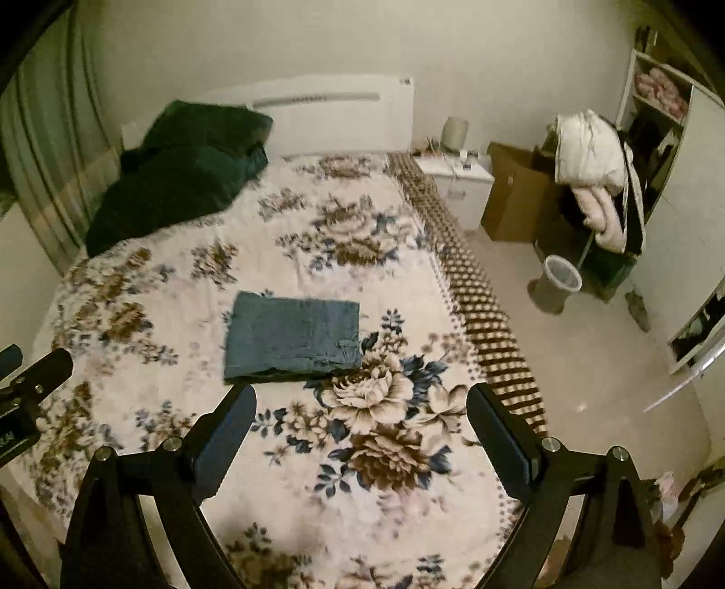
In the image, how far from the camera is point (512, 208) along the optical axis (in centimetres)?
149.2

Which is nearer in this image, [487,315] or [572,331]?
[487,315]

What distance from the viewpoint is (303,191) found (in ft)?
3.472

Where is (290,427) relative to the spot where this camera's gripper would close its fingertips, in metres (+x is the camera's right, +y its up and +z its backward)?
(-0.142, -0.206, -0.381)

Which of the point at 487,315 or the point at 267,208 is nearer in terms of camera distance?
the point at 487,315

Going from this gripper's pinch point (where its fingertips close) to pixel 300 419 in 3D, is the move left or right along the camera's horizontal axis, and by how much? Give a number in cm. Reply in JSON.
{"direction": "left", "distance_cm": 12.3}

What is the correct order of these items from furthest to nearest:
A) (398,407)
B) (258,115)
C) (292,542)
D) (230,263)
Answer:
(258,115) → (230,263) → (398,407) → (292,542)

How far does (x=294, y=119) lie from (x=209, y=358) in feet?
4.196

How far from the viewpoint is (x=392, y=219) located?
37.53 inches

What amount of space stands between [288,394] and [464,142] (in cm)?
171.4

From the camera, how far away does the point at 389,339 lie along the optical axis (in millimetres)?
647

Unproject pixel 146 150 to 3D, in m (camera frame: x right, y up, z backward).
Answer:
(-1.037, 0.756, -0.882)

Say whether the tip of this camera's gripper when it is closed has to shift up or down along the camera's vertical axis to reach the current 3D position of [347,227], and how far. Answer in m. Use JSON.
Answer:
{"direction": "up", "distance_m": 0.302}

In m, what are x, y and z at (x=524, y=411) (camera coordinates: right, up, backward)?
(0.378, -0.241, -0.531)

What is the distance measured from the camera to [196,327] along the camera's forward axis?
2.103ft

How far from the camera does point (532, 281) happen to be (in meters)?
1.510

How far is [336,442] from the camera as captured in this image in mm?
497

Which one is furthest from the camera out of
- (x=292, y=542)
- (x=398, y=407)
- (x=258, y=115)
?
(x=258, y=115)

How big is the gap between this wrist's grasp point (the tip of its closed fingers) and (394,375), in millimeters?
480

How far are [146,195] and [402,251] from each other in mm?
1045

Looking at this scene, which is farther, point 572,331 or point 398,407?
point 572,331

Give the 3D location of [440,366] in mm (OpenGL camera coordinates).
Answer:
(181, -135, -604)

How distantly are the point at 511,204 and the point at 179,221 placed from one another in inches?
70.53

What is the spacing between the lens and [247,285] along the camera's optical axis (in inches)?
29.11

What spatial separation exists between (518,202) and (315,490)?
178.5 centimetres

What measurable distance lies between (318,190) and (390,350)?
2.494 feet

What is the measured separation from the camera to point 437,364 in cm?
60.7
